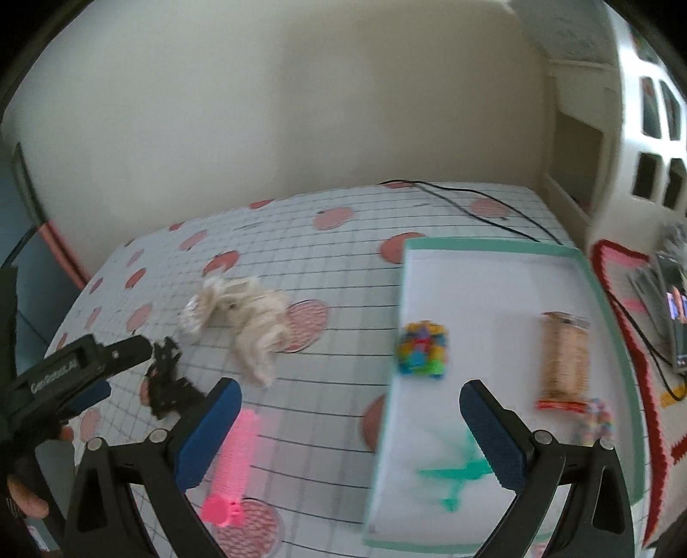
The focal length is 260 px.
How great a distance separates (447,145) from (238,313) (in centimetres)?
49.4

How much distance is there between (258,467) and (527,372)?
0.242 m

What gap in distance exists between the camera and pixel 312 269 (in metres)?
0.334

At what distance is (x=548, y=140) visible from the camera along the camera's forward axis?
0.353 metres

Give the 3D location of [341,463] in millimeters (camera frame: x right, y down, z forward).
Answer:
(-5, 126, 176)

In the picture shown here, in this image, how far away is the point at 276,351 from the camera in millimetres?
259

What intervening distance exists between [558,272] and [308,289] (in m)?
0.306

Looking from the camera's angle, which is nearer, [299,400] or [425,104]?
[299,400]

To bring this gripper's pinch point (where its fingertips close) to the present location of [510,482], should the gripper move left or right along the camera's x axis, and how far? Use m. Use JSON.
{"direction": "right", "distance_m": 0.049}

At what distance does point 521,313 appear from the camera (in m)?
0.223

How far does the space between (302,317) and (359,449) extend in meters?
0.151

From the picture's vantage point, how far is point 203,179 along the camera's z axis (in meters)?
0.512

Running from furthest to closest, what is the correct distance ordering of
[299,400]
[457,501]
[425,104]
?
[425,104]
[299,400]
[457,501]

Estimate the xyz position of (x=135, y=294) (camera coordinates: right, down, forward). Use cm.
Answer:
(-43.2, -0.9, 41.1)

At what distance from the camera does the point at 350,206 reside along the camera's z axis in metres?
0.425

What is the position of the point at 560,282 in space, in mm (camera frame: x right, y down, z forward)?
(244, -19, 232)

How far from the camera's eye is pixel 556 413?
15.1 centimetres

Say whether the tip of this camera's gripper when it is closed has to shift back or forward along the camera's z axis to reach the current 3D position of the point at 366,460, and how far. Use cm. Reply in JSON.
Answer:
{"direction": "forward", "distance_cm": 4.5}

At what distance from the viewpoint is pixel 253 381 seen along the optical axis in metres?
0.240

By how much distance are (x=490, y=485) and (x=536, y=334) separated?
0.144m

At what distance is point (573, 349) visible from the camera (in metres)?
0.161

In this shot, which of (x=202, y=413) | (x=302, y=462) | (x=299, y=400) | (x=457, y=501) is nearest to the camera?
(x=202, y=413)

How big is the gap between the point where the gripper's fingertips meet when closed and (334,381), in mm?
104

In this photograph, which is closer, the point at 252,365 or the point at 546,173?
the point at 252,365

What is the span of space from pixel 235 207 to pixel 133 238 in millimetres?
469

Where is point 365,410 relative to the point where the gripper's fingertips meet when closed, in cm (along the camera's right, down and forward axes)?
(1.3, 5.5, 7.3)

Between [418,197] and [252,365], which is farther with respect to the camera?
[418,197]
